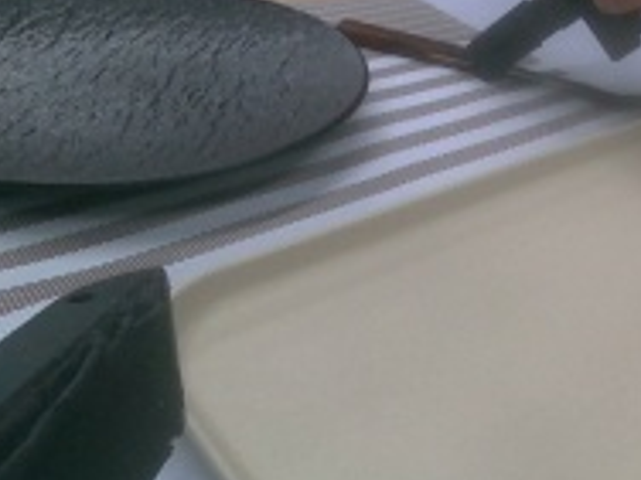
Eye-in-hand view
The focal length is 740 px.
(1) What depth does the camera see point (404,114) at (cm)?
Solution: 35.6 cm
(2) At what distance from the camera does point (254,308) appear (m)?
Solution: 0.235 m
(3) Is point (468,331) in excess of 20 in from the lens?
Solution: No
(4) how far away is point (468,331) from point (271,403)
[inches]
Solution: 2.6 in
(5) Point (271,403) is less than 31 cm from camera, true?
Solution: Yes
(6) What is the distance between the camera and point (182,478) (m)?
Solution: 0.187 m
